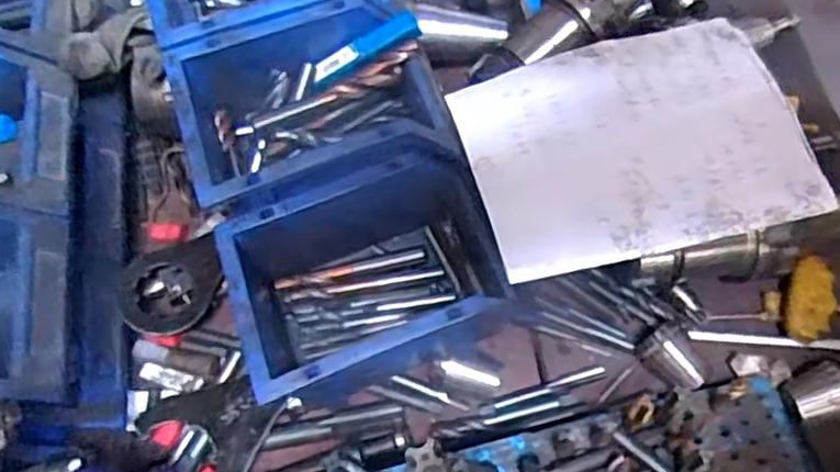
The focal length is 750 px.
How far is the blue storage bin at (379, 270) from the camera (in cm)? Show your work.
Edge pixels: (234, 325), (488, 219)
Physical span ≈ 15.6 cm
Span in the image = √((488 - 234)² + (325 - 219)²) = 275 px
Depth = focal length · physical span / span in the image = 750 · 15.6 / 275 = 42.5 cm
